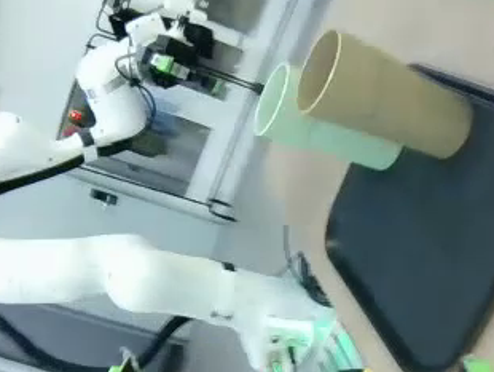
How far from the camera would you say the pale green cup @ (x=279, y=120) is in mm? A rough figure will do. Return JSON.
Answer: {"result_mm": 600}
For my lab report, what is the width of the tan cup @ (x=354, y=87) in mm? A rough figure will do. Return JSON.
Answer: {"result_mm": 72}
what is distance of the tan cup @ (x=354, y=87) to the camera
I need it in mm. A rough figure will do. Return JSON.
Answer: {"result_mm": 486}
